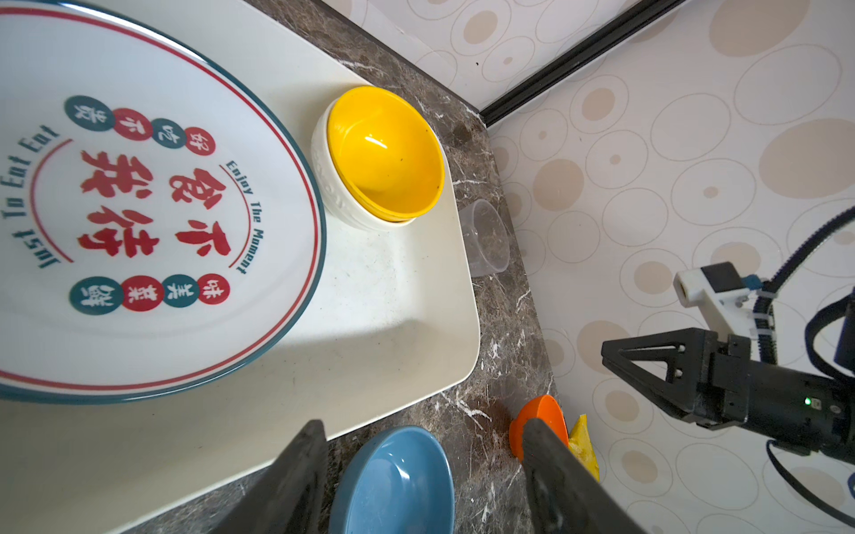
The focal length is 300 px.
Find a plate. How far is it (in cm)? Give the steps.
Position in the image: (164, 232)
Endpoints: (162, 34), (162, 394)
Apparent size = 394 - 34 = 360 px
True size ~ 19.7 cm
Depth = focal length * true size / apparent size = 300 * 19.7 / 360 = 16.4 cm
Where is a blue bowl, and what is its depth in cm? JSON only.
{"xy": [396, 486], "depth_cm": 27.0}
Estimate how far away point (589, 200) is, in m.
0.62
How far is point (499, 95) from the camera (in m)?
0.69
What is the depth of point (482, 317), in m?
0.46
